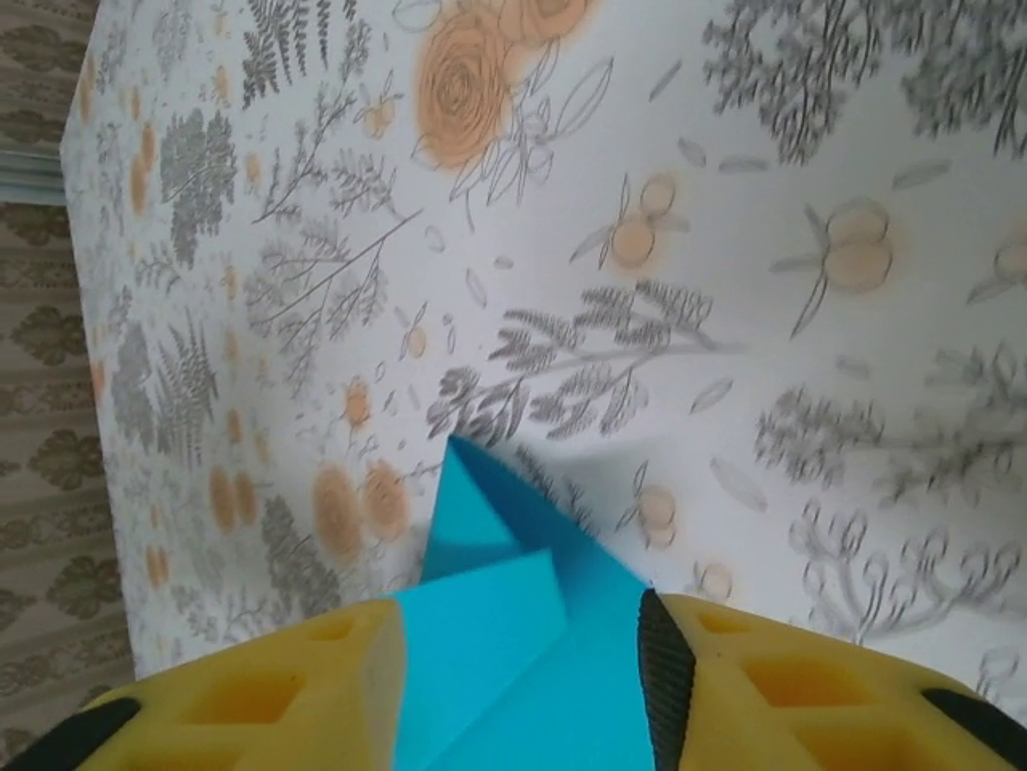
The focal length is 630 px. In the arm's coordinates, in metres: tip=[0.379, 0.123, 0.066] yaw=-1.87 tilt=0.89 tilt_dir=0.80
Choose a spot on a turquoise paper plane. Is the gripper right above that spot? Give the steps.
Turquoise paper plane: at (522, 614)
Spot straight below the gripper: (721, 536)
Error right in the image ≈ -0.034 m
Error up in the image ≈ -0.020 m
Image right, in the arm's axes = (cos(yaw), sin(yaw)) = (cos(-1.87), sin(-1.87)) = (-0.295, -0.956)
Image up, in the arm's axes = (-sin(yaw), cos(yaw)) = (0.956, -0.295)
Move = error right · image right + error up · image up = -0.034 · (-0.295, -0.956) + (-0.020) · (0.956, -0.295) = (-0.009, 0.038) m
New position = tip + move = (0.379, 0.123) + (-0.009, 0.038) = (0.370, 0.161) m
Length of the move = √((-0.009)² + 0.038²) = 0.039 m
Lined up (within 0.02 m)? 0.039 ≥ 0.02, so no
